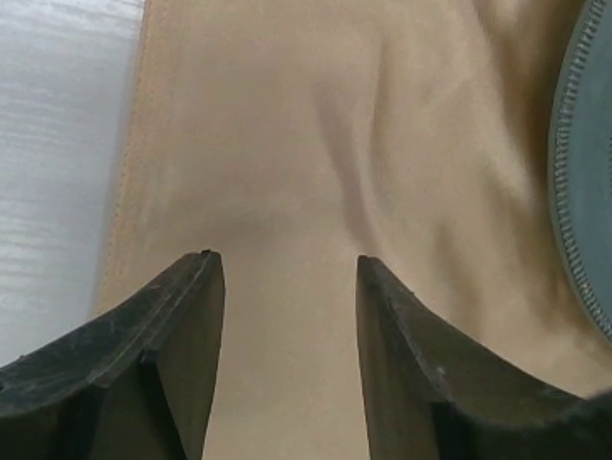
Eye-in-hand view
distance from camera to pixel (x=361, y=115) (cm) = 22
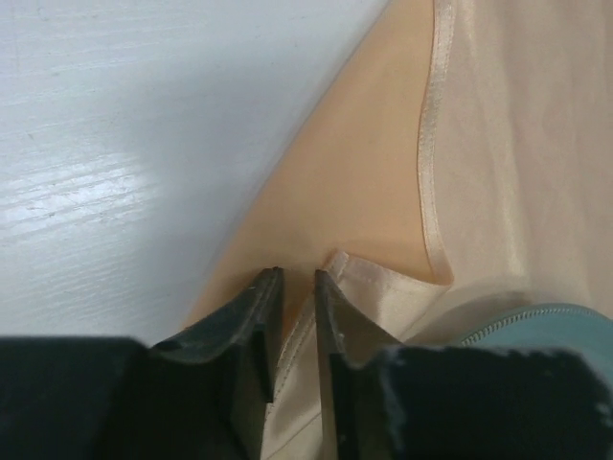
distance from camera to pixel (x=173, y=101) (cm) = 13
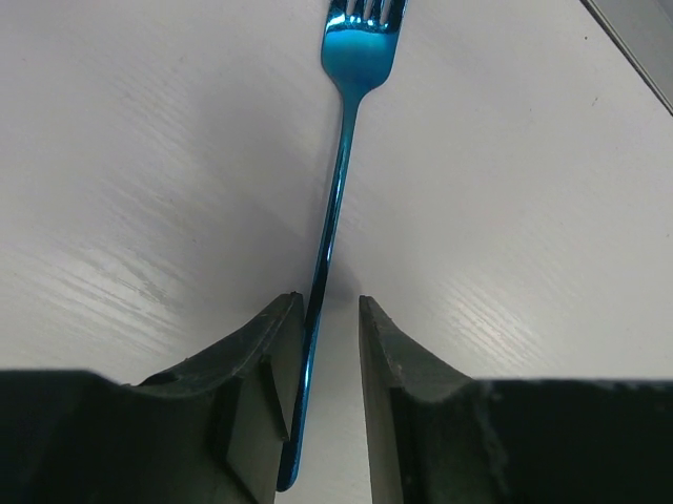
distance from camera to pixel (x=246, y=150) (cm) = 13
